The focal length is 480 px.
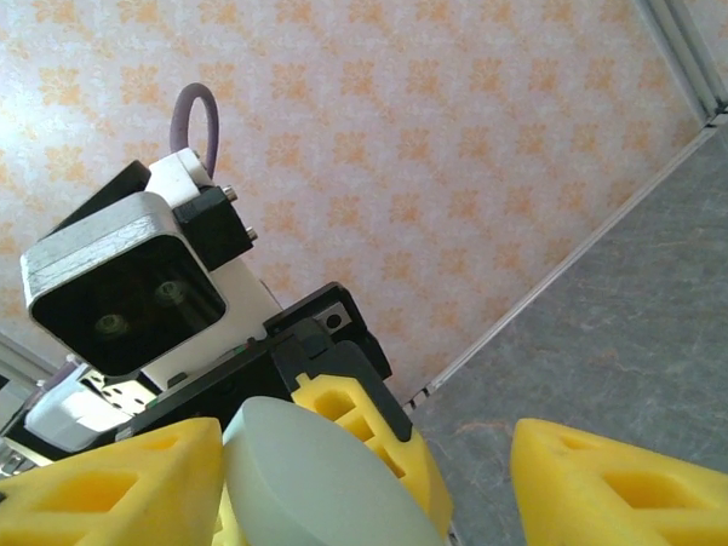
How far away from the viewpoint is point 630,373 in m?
0.521

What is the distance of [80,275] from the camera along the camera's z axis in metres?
0.117

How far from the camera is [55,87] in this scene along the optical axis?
1.915ft

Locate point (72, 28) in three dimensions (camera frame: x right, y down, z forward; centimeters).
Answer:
(-35.5, -29.8, 56.7)

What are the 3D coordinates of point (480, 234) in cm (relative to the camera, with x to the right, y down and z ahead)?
(18.8, -6.3, 76.2)

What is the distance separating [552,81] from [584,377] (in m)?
0.436

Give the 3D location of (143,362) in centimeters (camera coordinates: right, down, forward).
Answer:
(-6.6, 2.7, 14.2)

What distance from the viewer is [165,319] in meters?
0.137

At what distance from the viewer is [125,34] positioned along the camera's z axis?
579 millimetres

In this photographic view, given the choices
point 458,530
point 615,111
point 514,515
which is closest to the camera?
point 514,515

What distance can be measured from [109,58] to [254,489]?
26.11 inches

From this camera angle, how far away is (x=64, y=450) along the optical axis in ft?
1.341

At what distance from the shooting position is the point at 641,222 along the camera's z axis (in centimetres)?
66.4

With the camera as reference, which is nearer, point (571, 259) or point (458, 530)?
point (458, 530)

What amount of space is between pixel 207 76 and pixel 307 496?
0.640 m

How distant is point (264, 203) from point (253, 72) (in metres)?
0.177

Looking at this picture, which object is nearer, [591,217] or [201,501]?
[201,501]

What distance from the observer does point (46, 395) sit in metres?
0.385

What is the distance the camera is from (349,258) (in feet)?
2.404

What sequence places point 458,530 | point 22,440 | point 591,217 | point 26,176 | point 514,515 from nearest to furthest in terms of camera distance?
point 22,440
point 514,515
point 458,530
point 26,176
point 591,217

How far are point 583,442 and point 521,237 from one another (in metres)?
0.738

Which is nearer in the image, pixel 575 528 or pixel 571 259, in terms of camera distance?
pixel 575 528

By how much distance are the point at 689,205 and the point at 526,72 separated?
292 millimetres
